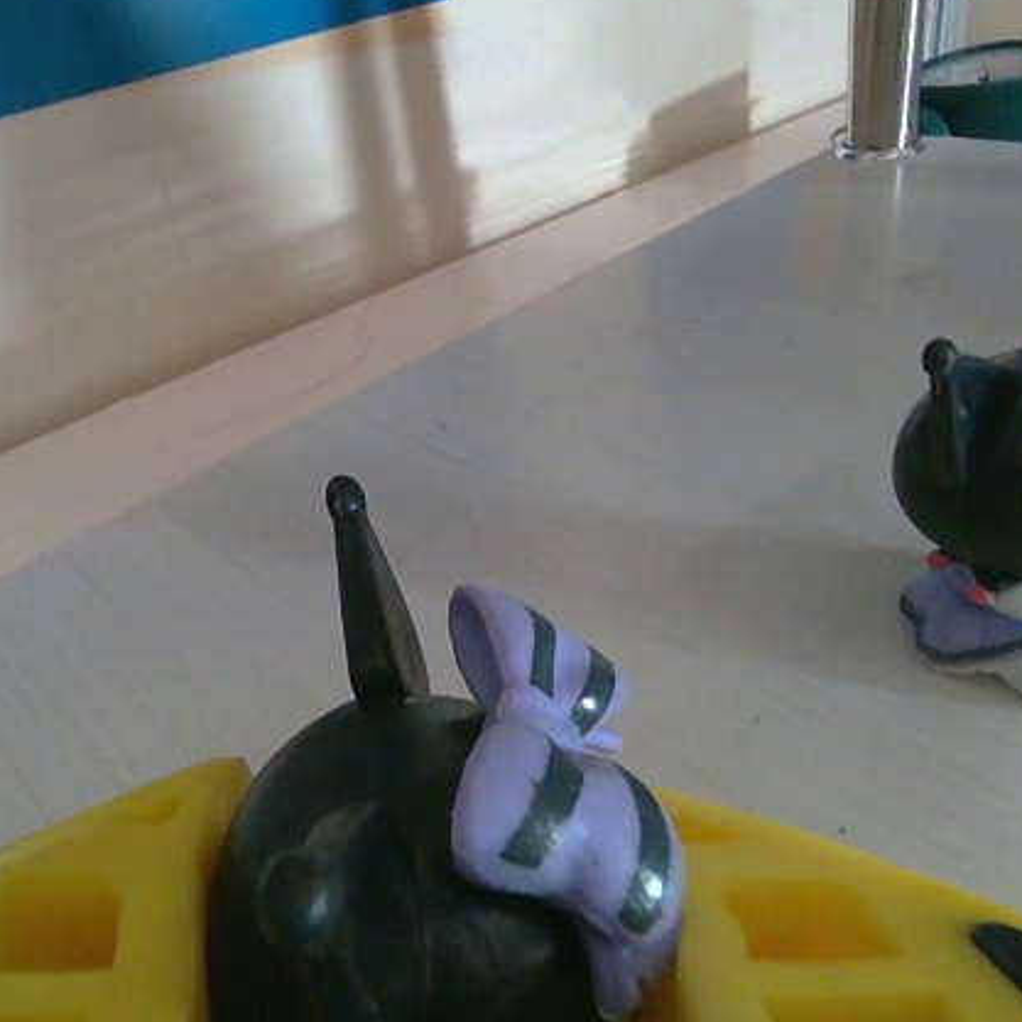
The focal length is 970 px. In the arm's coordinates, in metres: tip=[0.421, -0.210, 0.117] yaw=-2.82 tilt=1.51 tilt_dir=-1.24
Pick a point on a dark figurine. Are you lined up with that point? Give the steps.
Dark figurine: pixel (452, 883)
Going straight down, the gripper lands at: (443, 830)
Gap right in the picture ≈ 0.004 m
Gap up in the picture ≈ -0.025 m
Picture right, in the arm's axes = (cos(yaw), sin(yaw)) = (cos(-2.82), sin(-2.82)) = (-0.949, -0.316)
Picture up, in the arm's axes = (-sin(yaw), cos(yaw)) = (0.316, -0.949)
Move = gap right · picture right + gap up · picture up = 0.004 · (-0.949, -0.316) + (-0.025) · (0.316, -0.949) = (-0.012, 0.022) m
New position = tip + move = (0.421, -0.210) + (-0.012, 0.022) = (0.409, -0.188) m
Length of the move = √((-0.012)² + 0.022²) = 0.025 m
Lined up (within 0.02 m)? 0.025 ≥ 0.02, so no
